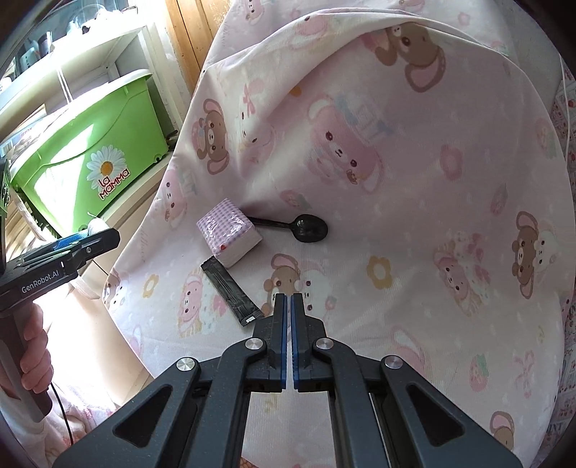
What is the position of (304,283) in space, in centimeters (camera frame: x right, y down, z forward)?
(1.6, 3.8, 20.1)

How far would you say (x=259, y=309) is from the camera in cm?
19.1

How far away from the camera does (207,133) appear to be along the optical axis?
0.25m

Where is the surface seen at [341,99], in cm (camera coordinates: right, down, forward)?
(3.7, -9.8, 12.6)

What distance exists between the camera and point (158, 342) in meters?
0.18

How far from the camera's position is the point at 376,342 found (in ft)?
0.49

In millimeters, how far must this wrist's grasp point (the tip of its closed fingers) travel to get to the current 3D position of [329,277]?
81

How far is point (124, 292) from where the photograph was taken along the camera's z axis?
243mm

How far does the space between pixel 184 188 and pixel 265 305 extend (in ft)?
0.66

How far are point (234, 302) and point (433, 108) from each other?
0.748 feet

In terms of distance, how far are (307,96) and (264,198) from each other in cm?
12.2

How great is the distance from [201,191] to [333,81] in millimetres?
224

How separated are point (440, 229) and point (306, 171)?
13.1 centimetres

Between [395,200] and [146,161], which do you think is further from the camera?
[146,161]

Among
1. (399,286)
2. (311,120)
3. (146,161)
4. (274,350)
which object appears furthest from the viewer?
(146,161)

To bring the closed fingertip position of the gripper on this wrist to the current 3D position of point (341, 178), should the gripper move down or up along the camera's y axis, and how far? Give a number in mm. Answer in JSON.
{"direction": "up", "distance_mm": 91}

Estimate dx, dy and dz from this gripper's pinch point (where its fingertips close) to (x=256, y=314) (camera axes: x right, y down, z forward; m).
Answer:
(-0.029, 0.027, 0.059)

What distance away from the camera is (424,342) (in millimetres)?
137

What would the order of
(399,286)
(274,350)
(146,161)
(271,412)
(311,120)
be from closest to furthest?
(274,350)
(271,412)
(311,120)
(399,286)
(146,161)

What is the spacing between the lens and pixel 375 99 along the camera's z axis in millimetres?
114

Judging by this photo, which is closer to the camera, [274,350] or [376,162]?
[274,350]

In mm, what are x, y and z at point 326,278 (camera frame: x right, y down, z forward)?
(36, 33, 201)

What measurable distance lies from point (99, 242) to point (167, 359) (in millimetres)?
126

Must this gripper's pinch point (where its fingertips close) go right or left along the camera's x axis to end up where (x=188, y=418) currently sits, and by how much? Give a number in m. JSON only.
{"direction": "left", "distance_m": 0.032}

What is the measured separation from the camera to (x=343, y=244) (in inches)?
8.68

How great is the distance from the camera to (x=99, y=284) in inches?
14.99

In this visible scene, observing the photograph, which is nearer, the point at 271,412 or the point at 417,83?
the point at 417,83
